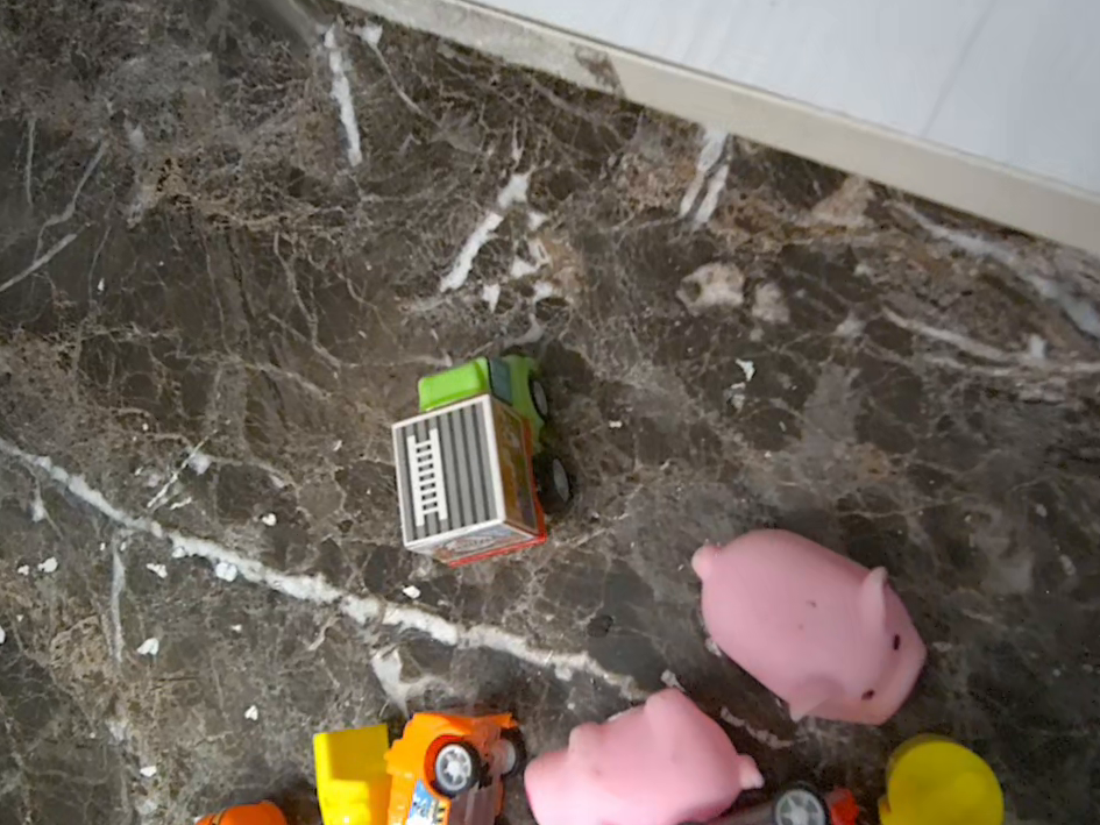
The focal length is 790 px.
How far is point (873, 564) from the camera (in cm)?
17.9
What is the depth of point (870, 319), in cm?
18.7
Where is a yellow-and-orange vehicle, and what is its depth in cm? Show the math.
Location: (414, 795)
Edges: (325, 824), (501, 811)
Span in the image = sqrt((501 - 325)**2 + (824 - 811)**2) = 176 px
Physical span ~ 4.2 cm
Distance = focal length * physical span / span in the image = 790 * 4.2 / 176 = 18.9 cm
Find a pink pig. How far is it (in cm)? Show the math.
Location: (803, 616)
Edges: (702, 588), (919, 673)
Span in the image = sqrt((919 - 702)**2 + (673 - 588)**2) = 233 px
Physical span ~ 4.6 cm
Distance = focal length * physical span / span in the image = 790 * 4.6 / 233 = 15.6 cm
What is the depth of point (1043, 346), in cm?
17.4
